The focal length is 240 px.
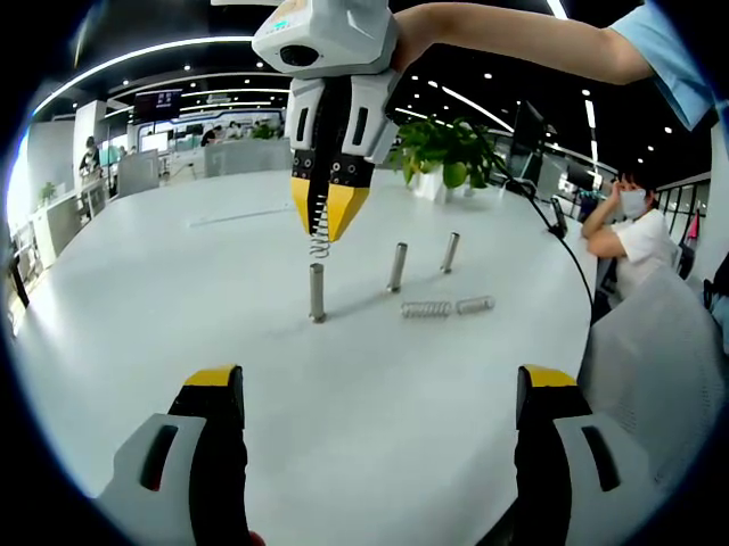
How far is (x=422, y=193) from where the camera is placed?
77.1cm

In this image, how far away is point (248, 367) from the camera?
16.0 cm

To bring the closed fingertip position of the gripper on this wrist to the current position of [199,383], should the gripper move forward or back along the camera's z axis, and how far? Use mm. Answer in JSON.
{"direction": "back", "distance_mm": 47}

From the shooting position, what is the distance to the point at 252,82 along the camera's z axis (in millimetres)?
3951

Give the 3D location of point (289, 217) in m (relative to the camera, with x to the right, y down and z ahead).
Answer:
(-0.169, -0.096, 0.454)

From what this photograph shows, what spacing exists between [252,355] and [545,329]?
0.321 meters

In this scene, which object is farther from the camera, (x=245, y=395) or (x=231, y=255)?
(x=231, y=255)

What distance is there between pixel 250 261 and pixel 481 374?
304 mm

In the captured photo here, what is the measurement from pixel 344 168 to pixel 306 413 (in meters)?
0.168

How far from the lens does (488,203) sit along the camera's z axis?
3.053 ft

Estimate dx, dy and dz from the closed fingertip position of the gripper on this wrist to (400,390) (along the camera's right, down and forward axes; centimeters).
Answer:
(1.6, 3.6, 4.9)

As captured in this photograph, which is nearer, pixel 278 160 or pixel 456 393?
pixel 456 393

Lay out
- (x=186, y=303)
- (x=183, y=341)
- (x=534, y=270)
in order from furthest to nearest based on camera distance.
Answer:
(x=534, y=270), (x=186, y=303), (x=183, y=341)

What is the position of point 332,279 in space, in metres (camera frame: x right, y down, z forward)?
(-0.051, 0.016, 0.287)

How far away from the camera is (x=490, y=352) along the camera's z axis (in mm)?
206

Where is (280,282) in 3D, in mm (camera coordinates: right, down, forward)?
(-109, 19, 265)

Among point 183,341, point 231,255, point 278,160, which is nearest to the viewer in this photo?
point 183,341

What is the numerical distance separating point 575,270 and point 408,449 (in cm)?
56.7

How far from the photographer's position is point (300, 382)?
6.26 inches

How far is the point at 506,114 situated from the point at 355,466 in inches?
253.10

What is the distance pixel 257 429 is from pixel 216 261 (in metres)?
0.247

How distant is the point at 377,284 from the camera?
288mm

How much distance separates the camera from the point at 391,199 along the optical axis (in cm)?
68.2

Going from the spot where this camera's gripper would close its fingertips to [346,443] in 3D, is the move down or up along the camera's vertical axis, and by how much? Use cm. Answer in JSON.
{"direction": "down", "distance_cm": 5.4}

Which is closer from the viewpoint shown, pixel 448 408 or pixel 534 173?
pixel 448 408

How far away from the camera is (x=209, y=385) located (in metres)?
0.070

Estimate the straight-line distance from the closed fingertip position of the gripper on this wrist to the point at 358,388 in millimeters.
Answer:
59
